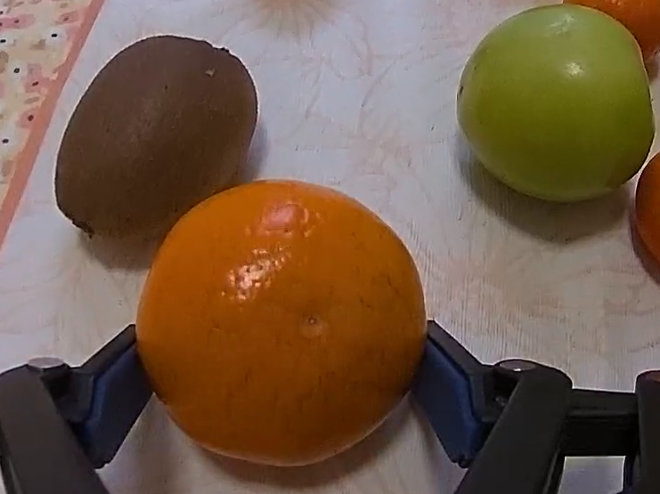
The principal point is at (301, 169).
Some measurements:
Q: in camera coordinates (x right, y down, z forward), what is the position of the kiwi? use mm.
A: [-33, -13, 168]
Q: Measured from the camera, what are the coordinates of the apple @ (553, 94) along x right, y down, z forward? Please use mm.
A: [65, -23, 152]
